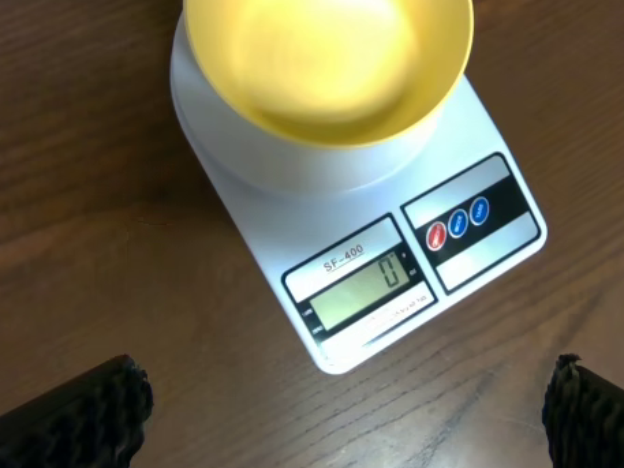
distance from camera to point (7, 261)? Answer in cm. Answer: approx. 24.6 cm
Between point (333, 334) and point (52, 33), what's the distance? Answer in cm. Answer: approx. 23.0 cm
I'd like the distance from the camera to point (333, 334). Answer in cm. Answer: approx. 23.0 cm
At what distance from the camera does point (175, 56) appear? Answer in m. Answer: approx. 0.224 m
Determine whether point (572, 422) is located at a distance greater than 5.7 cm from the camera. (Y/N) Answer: Y
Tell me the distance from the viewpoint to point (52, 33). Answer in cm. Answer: approx. 26.1 cm
